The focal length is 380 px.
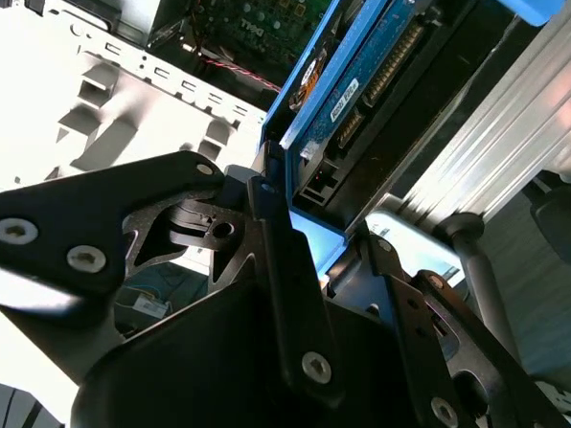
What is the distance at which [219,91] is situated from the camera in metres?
0.30

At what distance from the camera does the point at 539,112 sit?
498mm

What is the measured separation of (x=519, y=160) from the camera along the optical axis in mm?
538

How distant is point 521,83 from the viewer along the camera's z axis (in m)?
0.47

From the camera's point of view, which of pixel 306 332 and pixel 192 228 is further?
pixel 192 228

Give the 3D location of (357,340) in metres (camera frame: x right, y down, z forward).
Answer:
(0.016, 0.029, 0.086)

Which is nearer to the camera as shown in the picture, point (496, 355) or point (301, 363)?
point (301, 363)

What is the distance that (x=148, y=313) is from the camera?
5.988 ft

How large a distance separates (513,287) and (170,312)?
1.68 metres

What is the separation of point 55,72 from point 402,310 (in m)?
0.51

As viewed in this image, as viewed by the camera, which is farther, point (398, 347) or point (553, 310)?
point (553, 310)

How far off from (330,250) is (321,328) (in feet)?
0.20

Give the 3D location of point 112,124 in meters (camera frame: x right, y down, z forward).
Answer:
(-0.215, -0.111, 0.468)

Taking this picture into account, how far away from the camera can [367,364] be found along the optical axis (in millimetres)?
82

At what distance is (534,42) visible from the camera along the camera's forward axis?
448mm

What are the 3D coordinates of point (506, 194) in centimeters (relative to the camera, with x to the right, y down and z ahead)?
(33.3, -2.9, 56.9)

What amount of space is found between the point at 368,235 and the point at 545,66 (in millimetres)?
481

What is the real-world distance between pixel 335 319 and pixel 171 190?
1.98 inches

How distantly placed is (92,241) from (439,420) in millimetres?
73

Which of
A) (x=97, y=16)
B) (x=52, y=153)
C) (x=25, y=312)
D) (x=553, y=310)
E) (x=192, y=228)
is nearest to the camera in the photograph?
(x=25, y=312)

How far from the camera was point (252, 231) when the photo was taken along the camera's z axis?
0.10 metres

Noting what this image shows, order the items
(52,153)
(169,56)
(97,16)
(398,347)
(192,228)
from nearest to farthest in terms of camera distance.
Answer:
1. (398,347)
2. (192,228)
3. (97,16)
4. (169,56)
5. (52,153)

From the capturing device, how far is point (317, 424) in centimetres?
6.4
